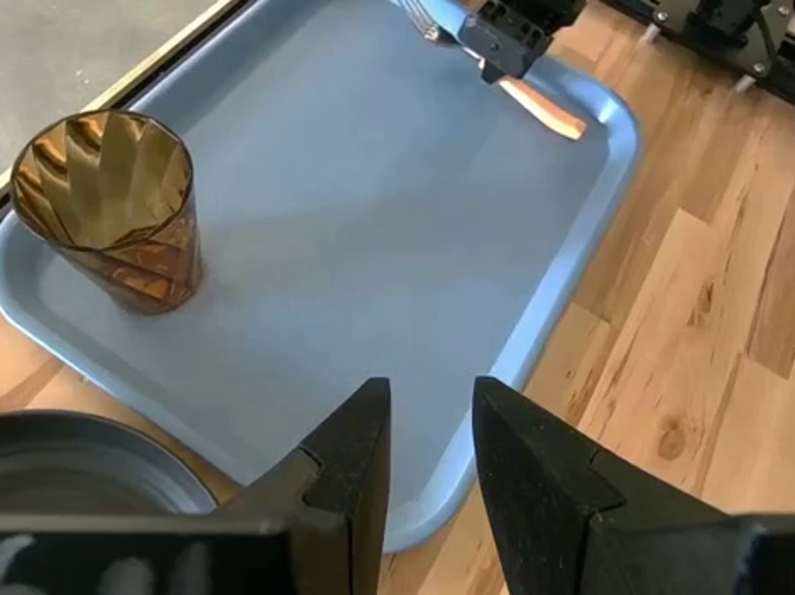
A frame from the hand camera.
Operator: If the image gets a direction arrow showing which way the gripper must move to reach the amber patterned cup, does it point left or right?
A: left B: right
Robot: A
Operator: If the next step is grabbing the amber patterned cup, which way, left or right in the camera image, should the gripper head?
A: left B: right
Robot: A
